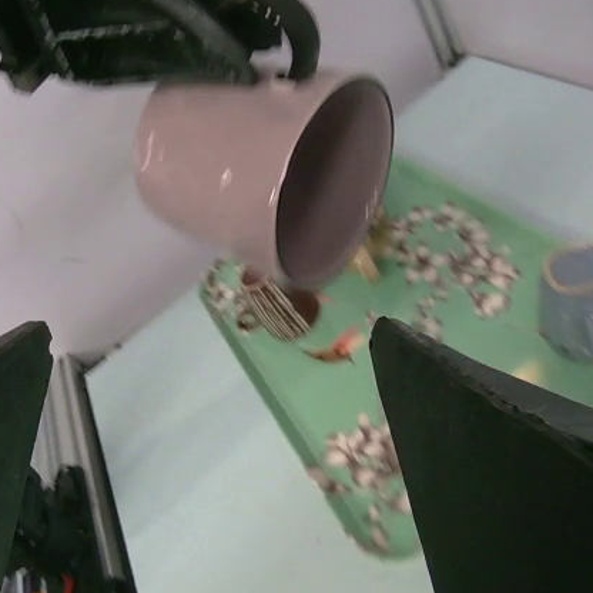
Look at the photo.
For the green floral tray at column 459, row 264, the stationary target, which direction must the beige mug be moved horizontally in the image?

right

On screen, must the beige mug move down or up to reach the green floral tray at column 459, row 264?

down

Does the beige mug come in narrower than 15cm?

yes

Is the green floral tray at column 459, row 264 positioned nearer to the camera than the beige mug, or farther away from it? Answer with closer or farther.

farther

